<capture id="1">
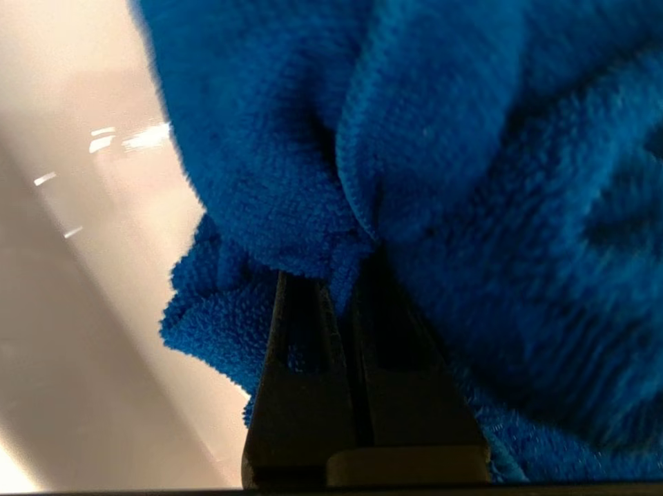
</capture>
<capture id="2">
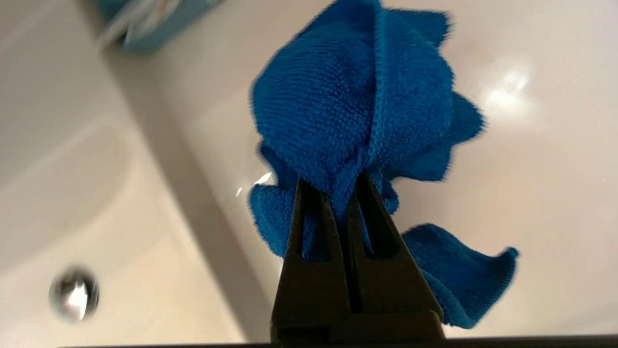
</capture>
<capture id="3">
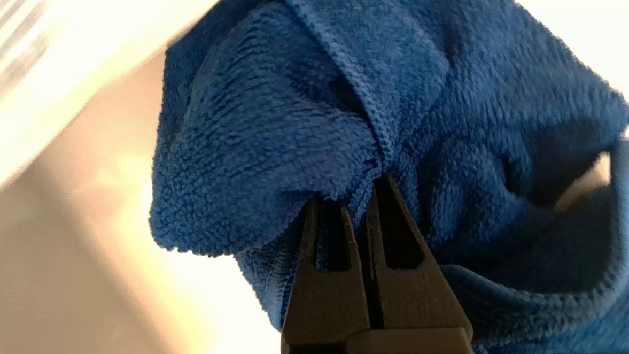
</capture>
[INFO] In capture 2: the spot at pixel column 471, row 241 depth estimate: 26.2 centimetres.
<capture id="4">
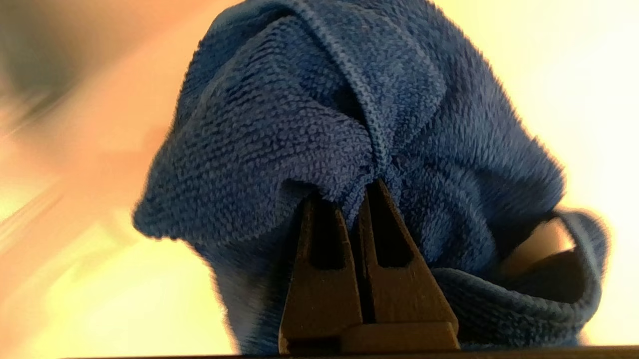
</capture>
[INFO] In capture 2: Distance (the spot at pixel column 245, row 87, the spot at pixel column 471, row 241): 25.0 centimetres.
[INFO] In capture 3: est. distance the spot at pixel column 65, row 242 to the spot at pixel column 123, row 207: 3.7 centimetres.
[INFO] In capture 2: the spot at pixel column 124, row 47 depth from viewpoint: 29.8 centimetres.
